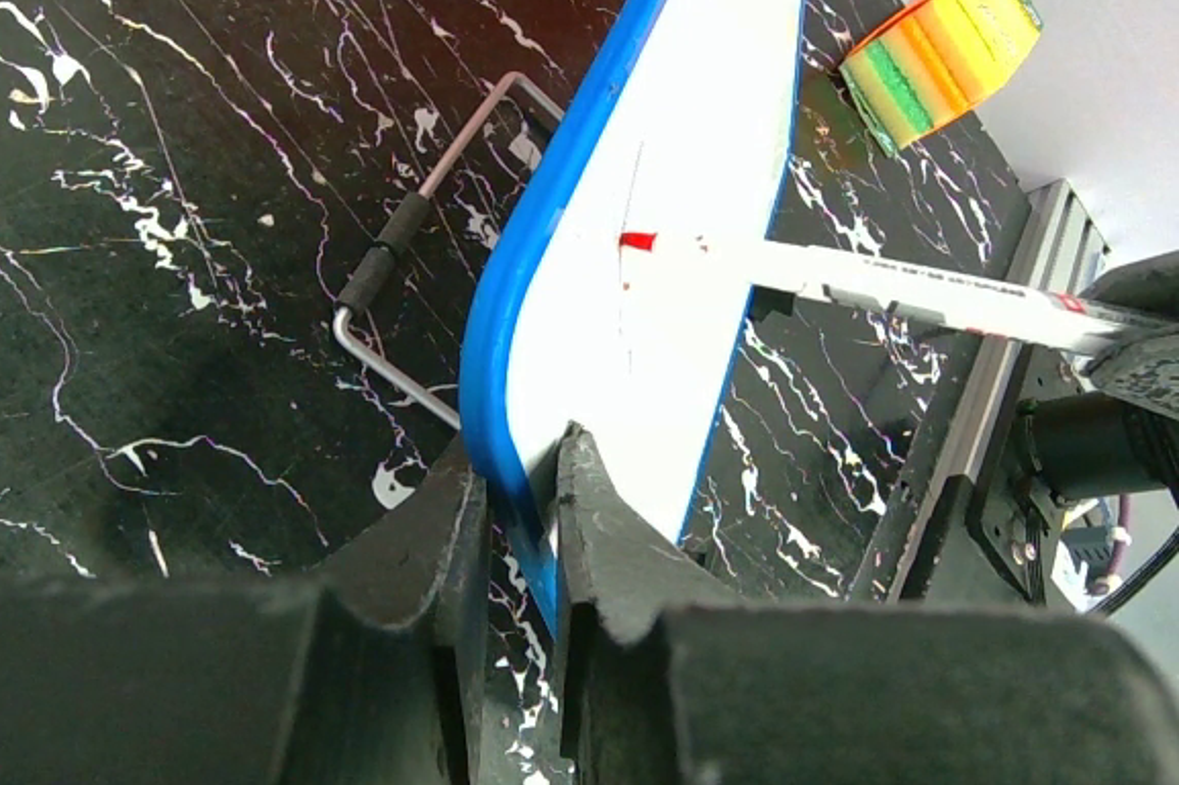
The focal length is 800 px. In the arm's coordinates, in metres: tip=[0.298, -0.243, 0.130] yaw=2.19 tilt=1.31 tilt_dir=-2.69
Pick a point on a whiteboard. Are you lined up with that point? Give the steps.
Whiteboard: at (587, 334)
Spot straight below the gripper: (517, 450)
Gap right in the image ≈ 0.003 m
Gap up in the image ≈ 0.018 m
Image right, in the arm's axes = (cos(yaw), sin(yaw)) = (cos(2.19), sin(2.19)) = (-0.580, 0.814)
Image up, in the arm's axes = (-sin(yaw), cos(yaw)) = (-0.814, -0.580)
Move = gap right * image right + gap up * image up = 0.003 * (-0.580, 0.814) + 0.018 * (-0.814, -0.580) = (-0.016, -0.008) m
Target = tip + move = (0.298, -0.243) + (-0.016, -0.008) = (0.282, -0.251) m
Length of the move = sqrt((-0.016)^2 + (-0.008)^2) = 0.018 m
Lined up (within 0.02 m)? 0.018 < 0.02, so yes
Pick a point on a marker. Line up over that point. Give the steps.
Marker: at (918, 293)
Spot straight below the gripper: (517, 450)
Gap right in the image ≈ 0.055 m
Gap up in the image ≈ 0.027 m
Image right, in the arm's axes = (cos(yaw), sin(yaw)) = (cos(2.19), sin(2.19)) = (-0.580, 0.814)
Image up, in the arm's axes = (-sin(yaw), cos(yaw)) = (-0.814, -0.580)
Move = gap right * image right + gap up * image up = 0.055 * (-0.580, 0.814) + 0.027 * (-0.814, -0.580) = (-0.054, 0.029) m
Target = tip + move = (0.298, -0.243) + (-0.054, 0.029) = (0.244, -0.214) m
Length of the move = sqrt((-0.054)^2 + 0.029^2) = 0.061 m
Lined up before the move (within 0.02 m)? 0.061 >= 0.02, so no
